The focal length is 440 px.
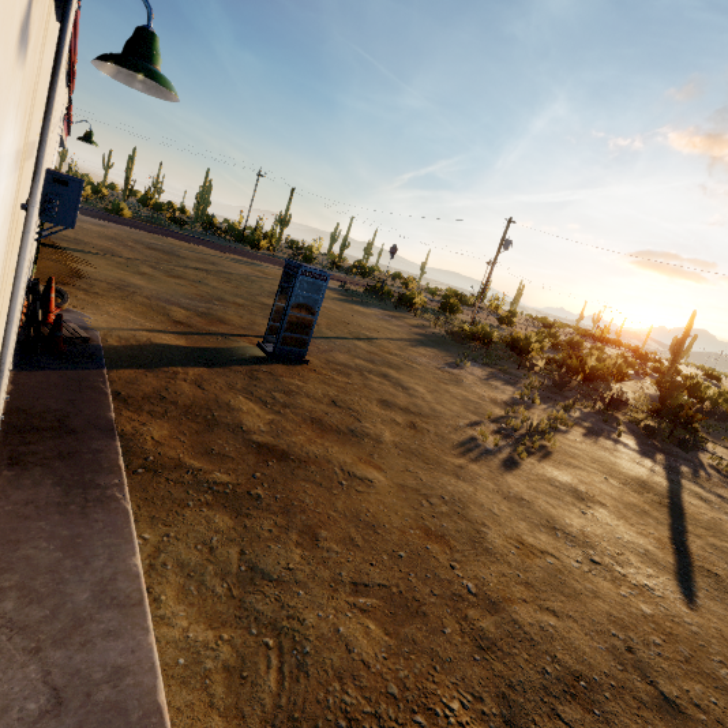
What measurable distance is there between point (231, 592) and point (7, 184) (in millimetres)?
3839

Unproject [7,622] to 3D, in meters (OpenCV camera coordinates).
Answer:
(-2.66, 1.91, 3.36)

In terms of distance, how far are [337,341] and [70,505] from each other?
12664mm

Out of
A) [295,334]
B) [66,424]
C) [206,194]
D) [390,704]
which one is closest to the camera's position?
[390,704]

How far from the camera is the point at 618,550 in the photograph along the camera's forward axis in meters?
7.83

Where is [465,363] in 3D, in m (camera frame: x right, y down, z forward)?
(4.74, -0.09, 20.42)

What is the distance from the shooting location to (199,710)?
3.30m

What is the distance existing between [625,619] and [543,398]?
13.8 metres

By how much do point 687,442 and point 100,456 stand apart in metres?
20.2

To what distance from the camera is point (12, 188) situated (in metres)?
2.73

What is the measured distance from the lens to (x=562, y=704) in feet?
14.1

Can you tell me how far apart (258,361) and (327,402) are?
2.47 metres

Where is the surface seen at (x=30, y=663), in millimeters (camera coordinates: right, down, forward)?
(-2326, 2075, 3163)

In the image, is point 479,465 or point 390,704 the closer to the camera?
point 390,704

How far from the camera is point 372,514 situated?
6.37 meters

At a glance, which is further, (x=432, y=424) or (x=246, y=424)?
(x=432, y=424)

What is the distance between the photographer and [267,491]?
606 centimetres

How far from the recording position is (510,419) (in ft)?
43.3

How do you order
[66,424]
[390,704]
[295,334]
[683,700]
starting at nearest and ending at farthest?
[390,704]
[683,700]
[66,424]
[295,334]

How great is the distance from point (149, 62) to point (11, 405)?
565 cm

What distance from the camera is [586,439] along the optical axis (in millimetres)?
14658

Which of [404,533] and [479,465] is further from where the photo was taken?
[479,465]

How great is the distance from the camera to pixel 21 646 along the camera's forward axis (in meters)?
3.24
